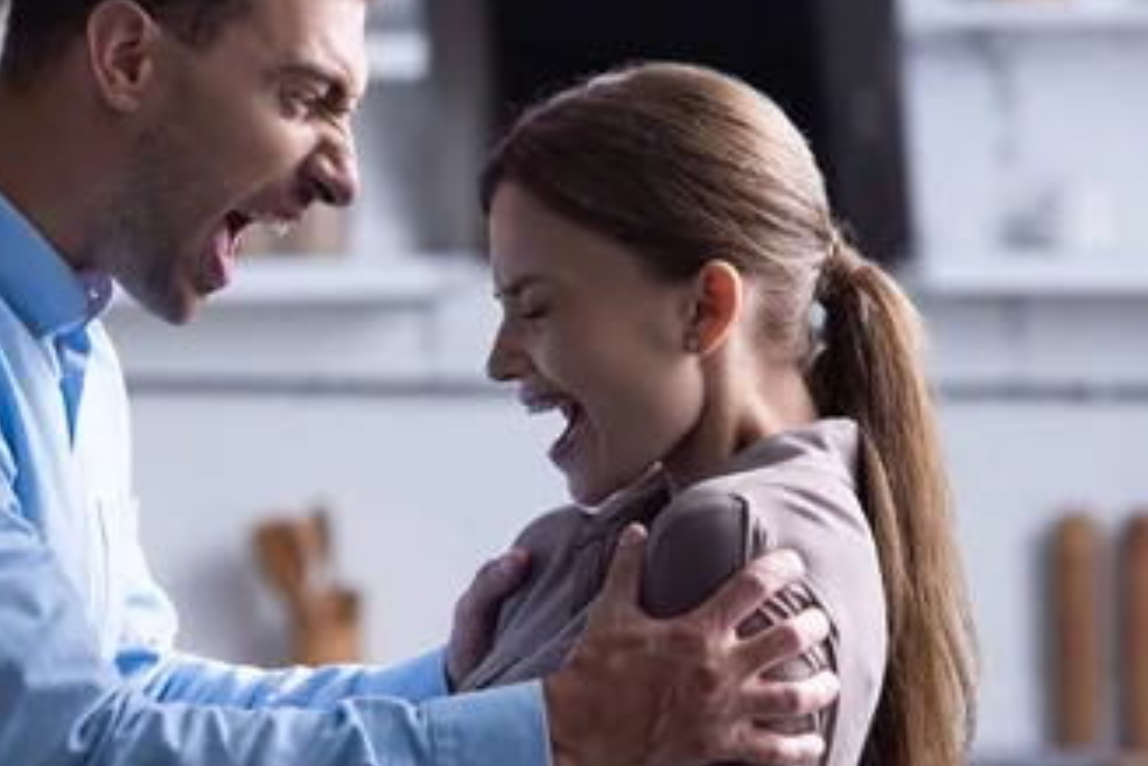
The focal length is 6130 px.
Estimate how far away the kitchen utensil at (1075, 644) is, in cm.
940.8
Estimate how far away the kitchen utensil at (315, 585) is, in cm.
955.9
